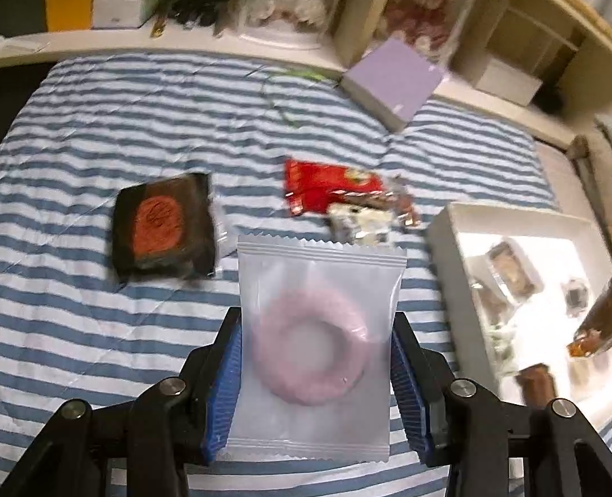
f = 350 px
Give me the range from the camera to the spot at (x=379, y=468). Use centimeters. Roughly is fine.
~23cm
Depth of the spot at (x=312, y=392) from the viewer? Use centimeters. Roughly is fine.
~11cm
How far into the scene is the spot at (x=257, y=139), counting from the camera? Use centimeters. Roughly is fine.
~36cm
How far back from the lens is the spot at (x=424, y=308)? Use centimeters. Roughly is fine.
~32cm
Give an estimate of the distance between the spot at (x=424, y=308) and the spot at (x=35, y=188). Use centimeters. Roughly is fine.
~38cm
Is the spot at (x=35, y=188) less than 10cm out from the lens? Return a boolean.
false
